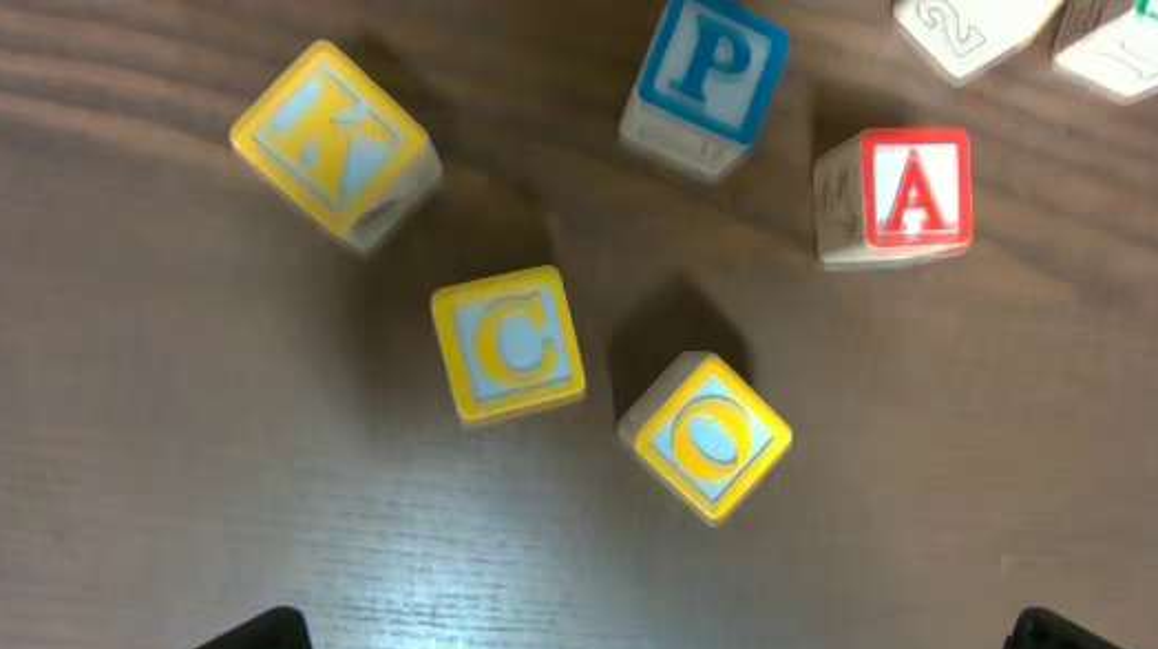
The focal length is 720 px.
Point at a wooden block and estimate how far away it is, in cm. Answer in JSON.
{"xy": [708, 78], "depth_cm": 16.6}
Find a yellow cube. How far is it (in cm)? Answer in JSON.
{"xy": [507, 338], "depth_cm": 16.1}
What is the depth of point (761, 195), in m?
0.20
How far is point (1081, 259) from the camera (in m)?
0.22
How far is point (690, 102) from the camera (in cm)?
16.5
